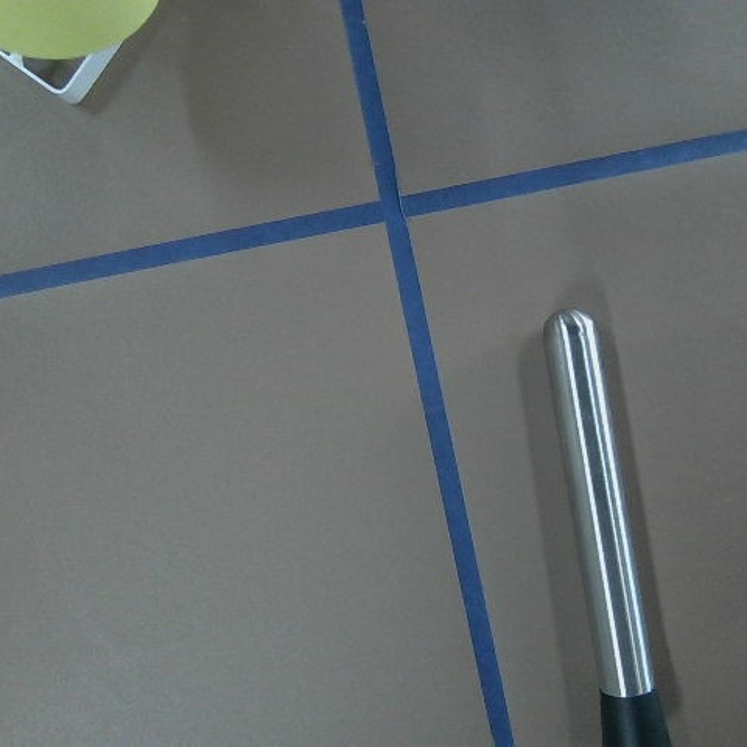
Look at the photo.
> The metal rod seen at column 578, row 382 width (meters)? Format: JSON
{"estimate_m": 0.023}
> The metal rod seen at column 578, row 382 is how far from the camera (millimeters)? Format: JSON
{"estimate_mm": 320}
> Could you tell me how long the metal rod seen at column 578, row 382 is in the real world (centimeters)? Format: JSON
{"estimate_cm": 17.4}
